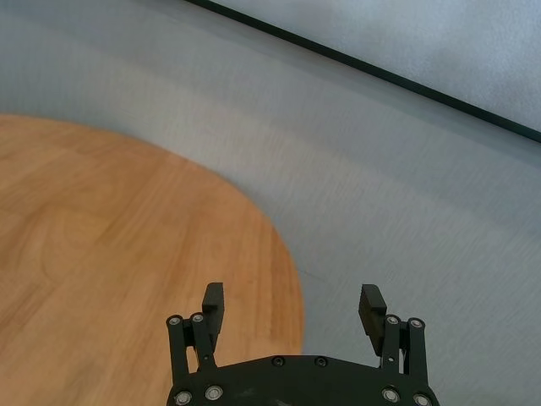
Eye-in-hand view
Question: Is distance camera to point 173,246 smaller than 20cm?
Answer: no

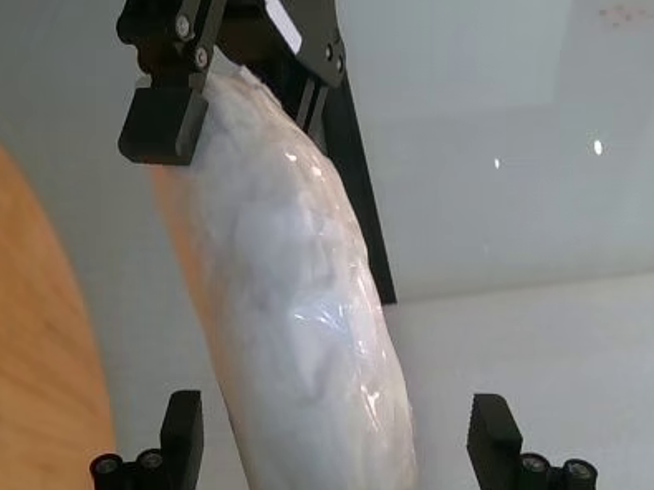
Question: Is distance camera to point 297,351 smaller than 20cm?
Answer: yes

